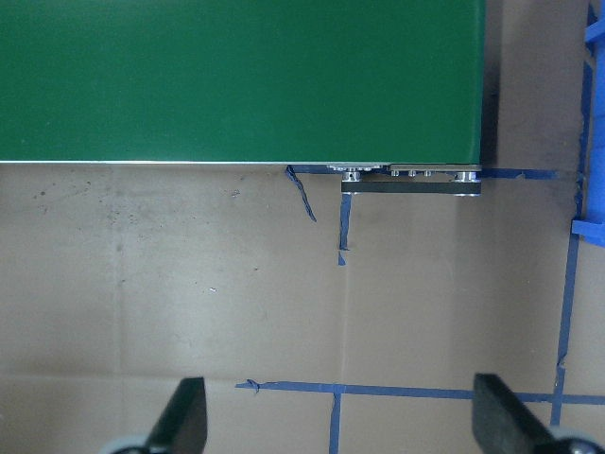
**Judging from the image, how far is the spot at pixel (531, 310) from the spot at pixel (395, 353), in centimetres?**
15.0cm

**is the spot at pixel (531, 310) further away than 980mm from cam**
No

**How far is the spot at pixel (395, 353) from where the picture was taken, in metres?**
0.477m

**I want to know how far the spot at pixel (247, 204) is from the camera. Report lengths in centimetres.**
46.9cm

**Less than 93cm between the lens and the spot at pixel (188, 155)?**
Yes

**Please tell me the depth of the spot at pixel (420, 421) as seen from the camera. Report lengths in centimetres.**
48.3cm

